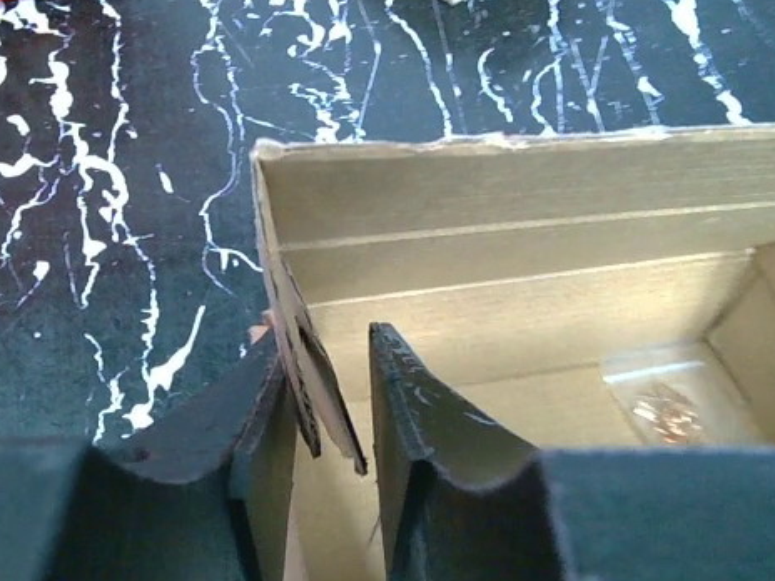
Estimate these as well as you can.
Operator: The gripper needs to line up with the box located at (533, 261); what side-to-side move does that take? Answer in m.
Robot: 0.057 m right to line up with the box located at (533, 261).
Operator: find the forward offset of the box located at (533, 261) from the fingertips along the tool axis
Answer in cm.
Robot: About 3.8 cm, forward only.
